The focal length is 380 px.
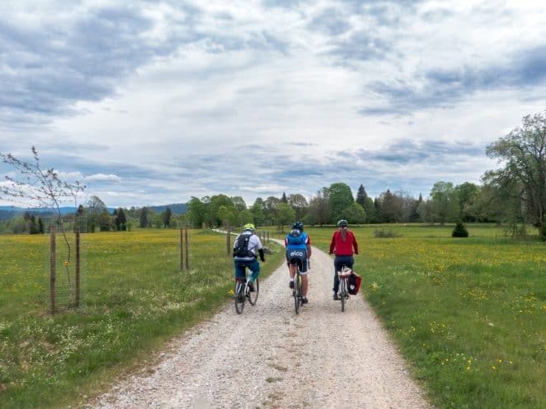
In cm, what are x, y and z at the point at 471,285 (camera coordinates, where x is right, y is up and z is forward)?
(746, -306, 1445)

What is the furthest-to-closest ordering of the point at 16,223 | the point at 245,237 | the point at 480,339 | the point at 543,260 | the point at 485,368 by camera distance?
the point at 16,223, the point at 543,260, the point at 245,237, the point at 480,339, the point at 485,368

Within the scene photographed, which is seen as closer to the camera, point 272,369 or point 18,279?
point 272,369

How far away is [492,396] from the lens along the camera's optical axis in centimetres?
541

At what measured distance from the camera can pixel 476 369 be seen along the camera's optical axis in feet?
20.6

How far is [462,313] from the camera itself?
10053 millimetres

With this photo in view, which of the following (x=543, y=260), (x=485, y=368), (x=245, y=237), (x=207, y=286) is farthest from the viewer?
(x=543, y=260)

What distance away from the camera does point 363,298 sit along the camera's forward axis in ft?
44.3

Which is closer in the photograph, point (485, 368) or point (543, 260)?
point (485, 368)

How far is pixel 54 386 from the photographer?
5.70m

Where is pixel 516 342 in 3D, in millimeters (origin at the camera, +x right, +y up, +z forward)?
(4911, -2781, 7767)

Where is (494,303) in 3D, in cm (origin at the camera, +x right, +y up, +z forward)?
(651, -294, 1136)

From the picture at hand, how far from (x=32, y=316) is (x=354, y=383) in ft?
28.5

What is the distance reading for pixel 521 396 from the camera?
5.35 meters

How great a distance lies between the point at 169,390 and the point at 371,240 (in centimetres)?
5436

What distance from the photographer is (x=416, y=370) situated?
21.4ft

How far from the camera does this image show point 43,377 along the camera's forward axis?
19.8 feet

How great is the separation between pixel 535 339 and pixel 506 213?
48.8m

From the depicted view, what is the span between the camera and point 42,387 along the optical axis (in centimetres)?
566

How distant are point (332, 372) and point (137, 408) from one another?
312cm

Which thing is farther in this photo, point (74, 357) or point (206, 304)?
point (206, 304)

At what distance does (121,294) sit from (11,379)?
6698mm

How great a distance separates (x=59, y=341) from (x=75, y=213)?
4.13 m
